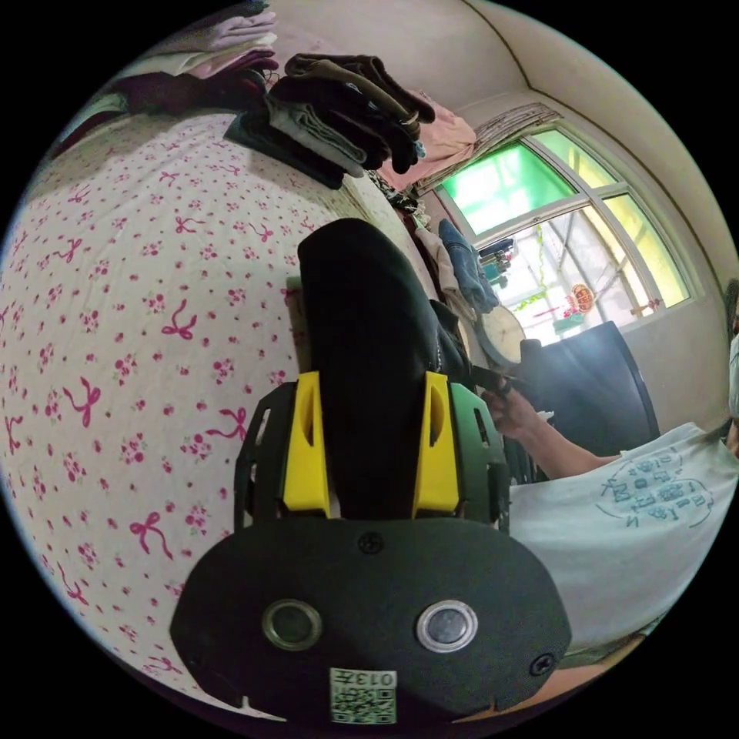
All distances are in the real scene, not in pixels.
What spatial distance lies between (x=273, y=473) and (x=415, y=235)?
103.4cm

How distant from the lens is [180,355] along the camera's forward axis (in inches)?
5.17

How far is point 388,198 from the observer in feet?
3.251

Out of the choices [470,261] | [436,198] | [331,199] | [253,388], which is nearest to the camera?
[253,388]

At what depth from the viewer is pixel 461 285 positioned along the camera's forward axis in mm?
715

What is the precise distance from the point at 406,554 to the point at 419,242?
102.1 centimetres

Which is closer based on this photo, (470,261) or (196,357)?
(196,357)

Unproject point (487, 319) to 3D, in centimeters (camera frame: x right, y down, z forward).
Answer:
(60.6, -28.6, 101.2)

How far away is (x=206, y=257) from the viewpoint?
0.162m

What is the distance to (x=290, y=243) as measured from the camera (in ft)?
0.851

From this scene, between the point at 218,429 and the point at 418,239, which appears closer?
the point at 218,429

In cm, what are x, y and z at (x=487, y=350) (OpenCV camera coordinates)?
(58.9, -12.2, 100.0)

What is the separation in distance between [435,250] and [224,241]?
0.774 meters

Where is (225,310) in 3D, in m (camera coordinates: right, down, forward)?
(-0.138, -0.060, 0.171)

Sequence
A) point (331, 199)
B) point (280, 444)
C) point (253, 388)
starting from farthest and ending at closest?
1. point (331, 199)
2. point (253, 388)
3. point (280, 444)

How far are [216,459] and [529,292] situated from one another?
511.9 centimetres

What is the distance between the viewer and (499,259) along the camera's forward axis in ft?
3.226

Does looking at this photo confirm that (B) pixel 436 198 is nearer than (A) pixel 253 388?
No

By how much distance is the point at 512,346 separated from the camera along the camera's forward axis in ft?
3.390

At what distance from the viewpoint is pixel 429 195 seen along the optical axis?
1.566m

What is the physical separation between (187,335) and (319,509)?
0.174 metres

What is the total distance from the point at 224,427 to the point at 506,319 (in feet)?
4.377

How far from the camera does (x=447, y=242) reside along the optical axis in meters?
0.738
